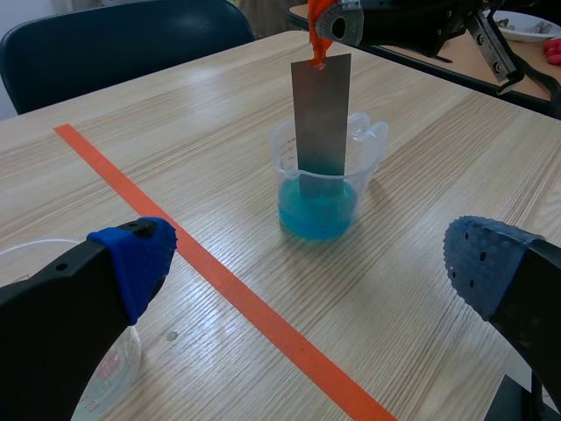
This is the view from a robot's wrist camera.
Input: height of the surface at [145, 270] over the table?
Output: Its height is 16.6 centimeters.
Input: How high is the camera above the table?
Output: It's 24.9 centimeters up.
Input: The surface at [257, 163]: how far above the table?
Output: Its height is 0.0 centimeters.
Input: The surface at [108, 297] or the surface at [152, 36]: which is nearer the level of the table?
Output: It's the surface at [152, 36].
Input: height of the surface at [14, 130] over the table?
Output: Its height is 0.0 centimeters.
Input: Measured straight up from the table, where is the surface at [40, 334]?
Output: Its height is 18.3 centimeters.
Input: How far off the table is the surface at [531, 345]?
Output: It's 17.2 centimeters up.
